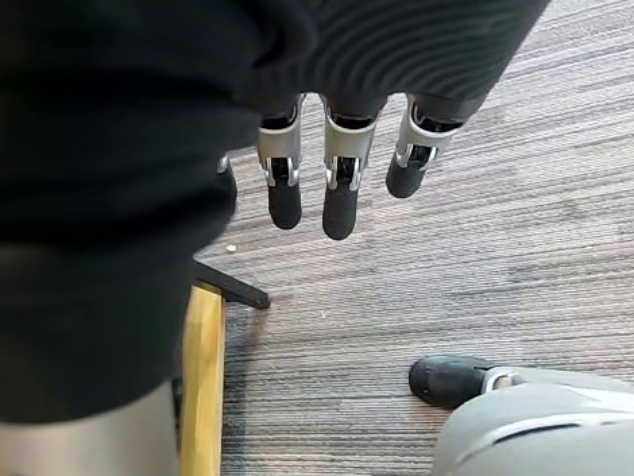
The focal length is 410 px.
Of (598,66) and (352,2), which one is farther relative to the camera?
(598,66)

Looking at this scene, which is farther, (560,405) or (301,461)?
(301,461)

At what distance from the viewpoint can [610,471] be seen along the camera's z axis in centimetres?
9.8

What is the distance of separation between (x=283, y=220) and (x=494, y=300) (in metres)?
0.431

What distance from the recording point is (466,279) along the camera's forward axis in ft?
1.769

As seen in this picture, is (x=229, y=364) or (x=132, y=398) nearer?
(x=132, y=398)

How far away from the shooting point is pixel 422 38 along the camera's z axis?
0.206 ft

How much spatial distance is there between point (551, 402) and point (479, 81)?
0.157m

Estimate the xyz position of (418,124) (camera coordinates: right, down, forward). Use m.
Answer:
(0.030, -0.034, 0.120)

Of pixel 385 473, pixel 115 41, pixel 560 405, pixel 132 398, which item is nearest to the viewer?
pixel 115 41

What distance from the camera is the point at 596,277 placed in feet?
1.600

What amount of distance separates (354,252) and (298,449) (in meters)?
0.284

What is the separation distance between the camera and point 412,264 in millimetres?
571

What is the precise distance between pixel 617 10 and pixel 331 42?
0.729m

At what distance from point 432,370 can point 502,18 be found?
1.644 feet

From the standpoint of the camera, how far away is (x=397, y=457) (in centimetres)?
50.7

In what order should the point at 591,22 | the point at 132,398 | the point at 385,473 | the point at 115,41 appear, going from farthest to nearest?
1. the point at 591,22
2. the point at 385,473
3. the point at 132,398
4. the point at 115,41

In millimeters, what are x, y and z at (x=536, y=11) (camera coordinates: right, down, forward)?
(35, -36, 64)

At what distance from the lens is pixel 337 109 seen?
93 mm

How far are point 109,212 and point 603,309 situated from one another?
56.5 centimetres

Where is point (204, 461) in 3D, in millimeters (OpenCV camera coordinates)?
(-138, 275, 494)

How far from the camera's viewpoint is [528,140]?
1.854ft

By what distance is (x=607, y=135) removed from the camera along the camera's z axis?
530 millimetres
